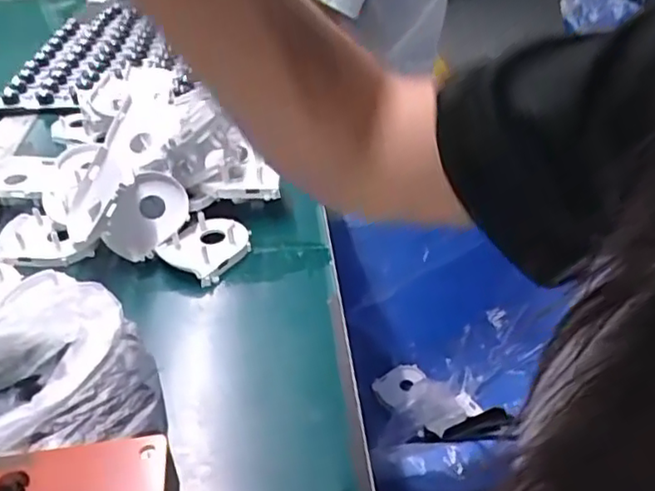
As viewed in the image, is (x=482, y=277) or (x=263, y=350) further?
(x=482, y=277)

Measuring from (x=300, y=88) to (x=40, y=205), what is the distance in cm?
50.1

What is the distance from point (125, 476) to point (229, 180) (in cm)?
33.7

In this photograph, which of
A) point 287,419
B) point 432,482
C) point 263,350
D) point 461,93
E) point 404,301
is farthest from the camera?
point 404,301

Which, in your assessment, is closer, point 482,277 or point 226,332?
point 226,332

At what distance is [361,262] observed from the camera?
83.8cm

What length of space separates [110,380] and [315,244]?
22.8 cm

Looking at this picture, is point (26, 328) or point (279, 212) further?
point (279, 212)

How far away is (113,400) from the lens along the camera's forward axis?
402mm

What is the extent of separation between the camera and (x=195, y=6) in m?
0.619

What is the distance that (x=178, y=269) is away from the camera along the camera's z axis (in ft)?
1.769

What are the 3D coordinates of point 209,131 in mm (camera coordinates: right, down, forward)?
(-112, -109, 594)

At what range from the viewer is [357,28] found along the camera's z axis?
1.025m

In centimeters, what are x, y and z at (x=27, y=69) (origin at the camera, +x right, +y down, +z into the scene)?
(-41.0, -24.1, 85.4)

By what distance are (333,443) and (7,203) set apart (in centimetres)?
41.2

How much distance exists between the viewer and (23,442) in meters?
0.370

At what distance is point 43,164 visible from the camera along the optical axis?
646 mm

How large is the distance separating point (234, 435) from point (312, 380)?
0.068 metres

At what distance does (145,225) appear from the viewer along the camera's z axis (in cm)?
56.1

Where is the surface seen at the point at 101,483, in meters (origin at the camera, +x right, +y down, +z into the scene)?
(-0.114, 0.121, 0.315)

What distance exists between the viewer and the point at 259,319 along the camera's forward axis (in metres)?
0.509

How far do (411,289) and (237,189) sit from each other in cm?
39.7

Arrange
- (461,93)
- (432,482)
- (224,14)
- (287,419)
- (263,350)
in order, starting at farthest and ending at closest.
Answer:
(224,14), (432,482), (263,350), (287,419), (461,93)
